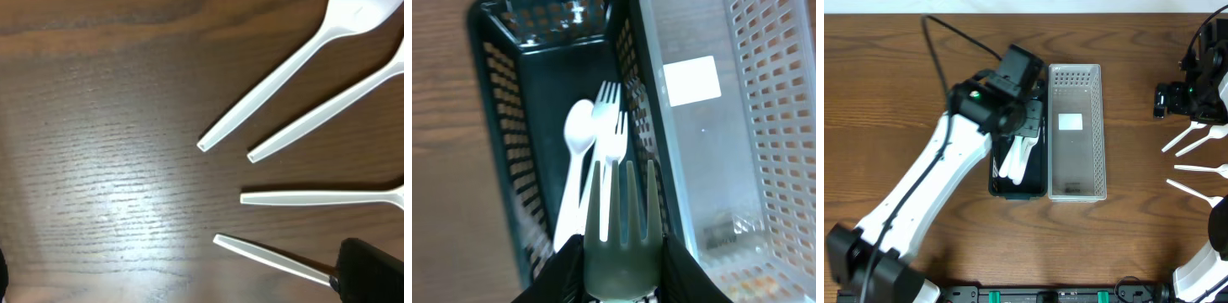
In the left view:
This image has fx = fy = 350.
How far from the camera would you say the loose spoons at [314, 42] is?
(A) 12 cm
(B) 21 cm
B
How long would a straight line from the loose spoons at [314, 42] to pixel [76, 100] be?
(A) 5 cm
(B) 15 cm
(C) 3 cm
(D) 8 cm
B
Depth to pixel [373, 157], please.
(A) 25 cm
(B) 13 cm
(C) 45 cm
A
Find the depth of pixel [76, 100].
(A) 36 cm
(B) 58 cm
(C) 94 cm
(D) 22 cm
D
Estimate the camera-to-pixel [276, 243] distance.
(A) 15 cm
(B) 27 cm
B
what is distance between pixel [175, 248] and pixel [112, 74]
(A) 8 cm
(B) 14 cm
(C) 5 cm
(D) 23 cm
B
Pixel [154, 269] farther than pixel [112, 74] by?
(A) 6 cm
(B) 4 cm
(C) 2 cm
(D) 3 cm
A
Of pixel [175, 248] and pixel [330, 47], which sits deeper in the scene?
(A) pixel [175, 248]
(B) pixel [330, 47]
A
